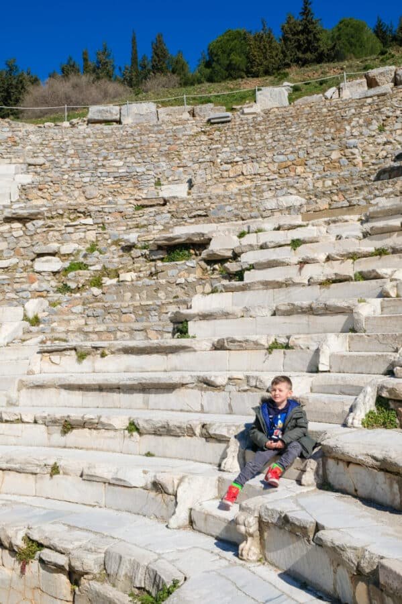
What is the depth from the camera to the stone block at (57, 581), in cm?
475.0
